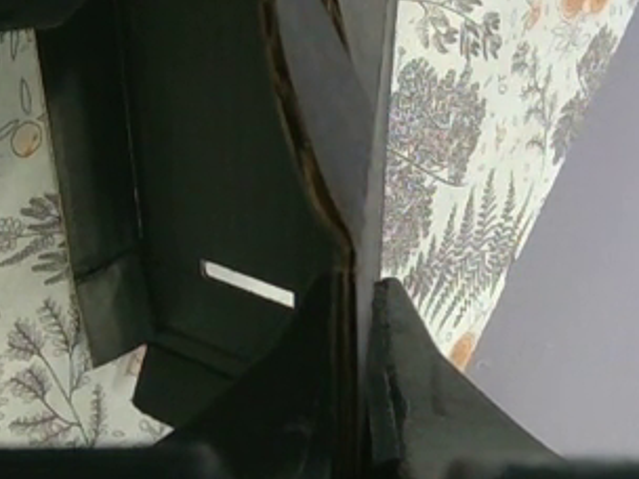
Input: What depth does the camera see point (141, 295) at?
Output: about 11.1 inches
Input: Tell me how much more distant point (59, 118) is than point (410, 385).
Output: about 5.2 inches
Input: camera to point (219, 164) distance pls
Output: about 9.2 inches
